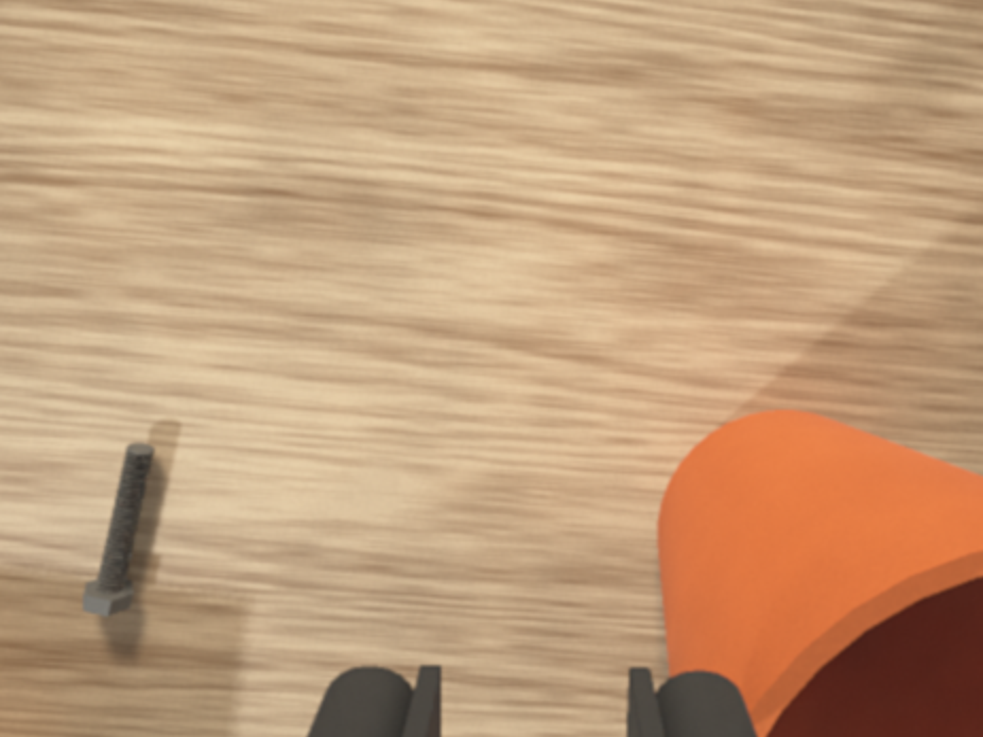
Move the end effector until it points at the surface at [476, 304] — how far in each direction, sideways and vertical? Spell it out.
left: one inch, up: one inch
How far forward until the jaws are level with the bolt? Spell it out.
three inches
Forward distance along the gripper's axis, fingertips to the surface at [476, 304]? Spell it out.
four inches
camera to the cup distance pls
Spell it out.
six inches
